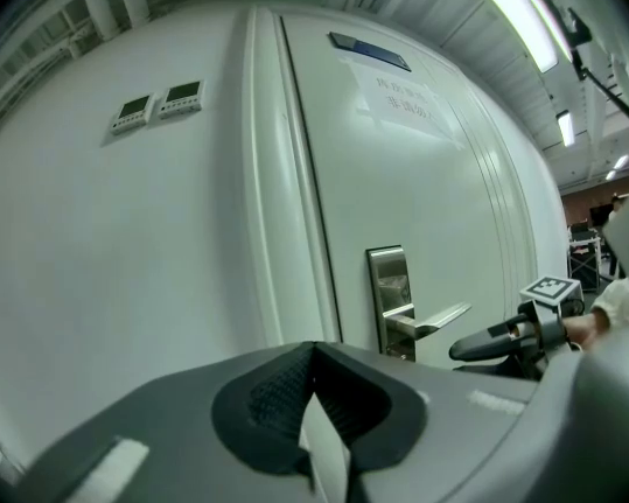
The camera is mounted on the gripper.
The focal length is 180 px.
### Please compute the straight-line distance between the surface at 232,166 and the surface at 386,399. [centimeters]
29.3cm

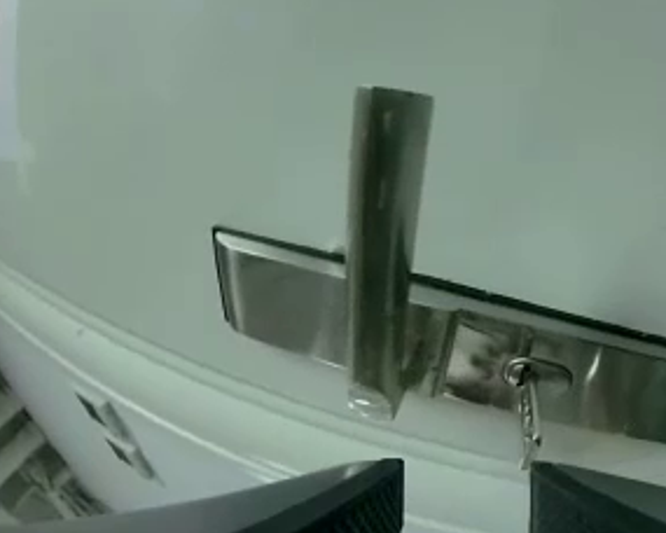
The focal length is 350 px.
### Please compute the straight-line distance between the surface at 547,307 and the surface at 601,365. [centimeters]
4.8cm

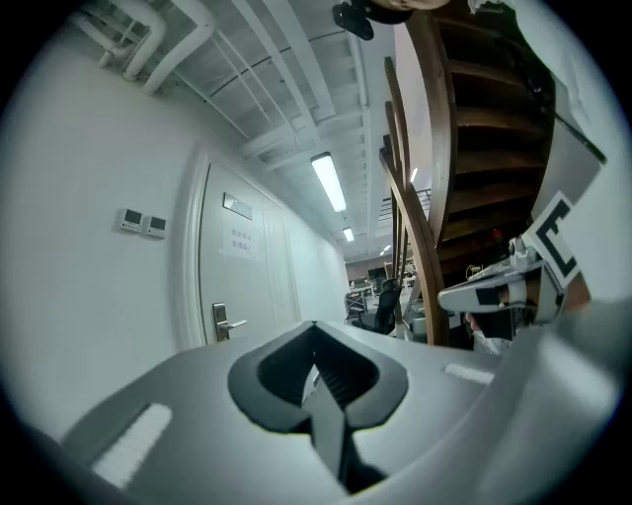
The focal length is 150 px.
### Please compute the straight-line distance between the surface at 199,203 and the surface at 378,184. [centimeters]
200.8cm

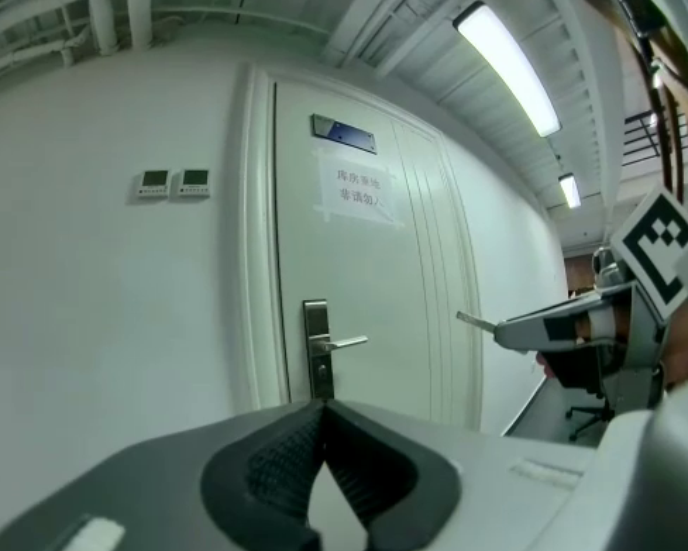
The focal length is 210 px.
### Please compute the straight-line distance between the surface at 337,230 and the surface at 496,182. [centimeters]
168.5cm

